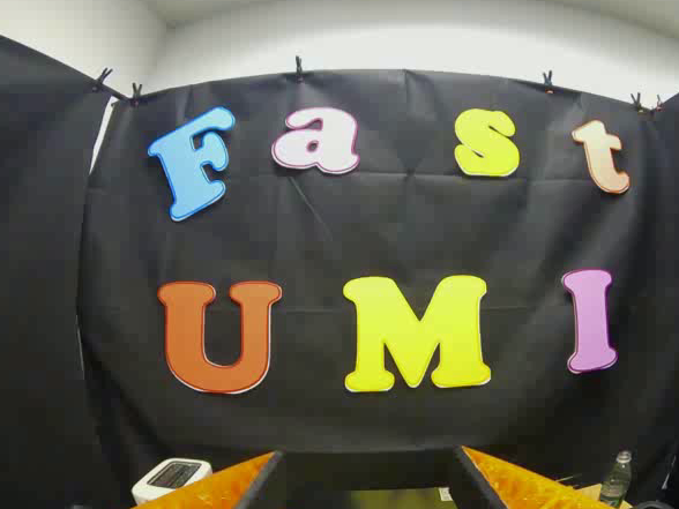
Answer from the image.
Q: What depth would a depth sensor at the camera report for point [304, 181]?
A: 835 mm or so.
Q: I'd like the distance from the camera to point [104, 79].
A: Somewhere near 804 mm.
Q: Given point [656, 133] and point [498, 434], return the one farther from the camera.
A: Point [656, 133] is farther.
